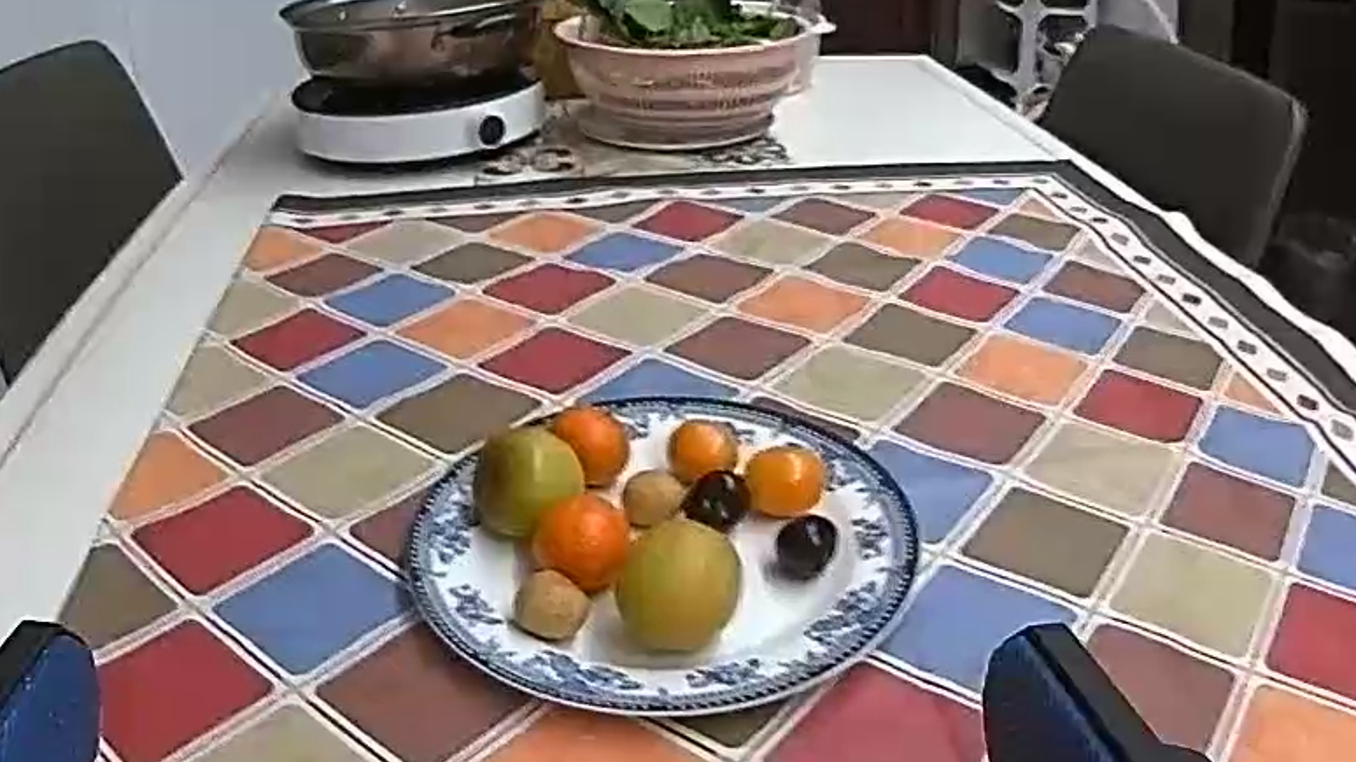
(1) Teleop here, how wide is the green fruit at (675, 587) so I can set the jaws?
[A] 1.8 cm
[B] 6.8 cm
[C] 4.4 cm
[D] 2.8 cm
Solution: C
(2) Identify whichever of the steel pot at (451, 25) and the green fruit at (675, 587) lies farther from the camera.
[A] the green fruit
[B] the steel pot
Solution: B
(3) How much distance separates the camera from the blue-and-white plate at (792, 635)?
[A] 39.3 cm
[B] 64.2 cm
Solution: A
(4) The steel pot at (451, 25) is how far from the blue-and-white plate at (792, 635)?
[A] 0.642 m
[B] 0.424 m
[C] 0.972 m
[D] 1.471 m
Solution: A
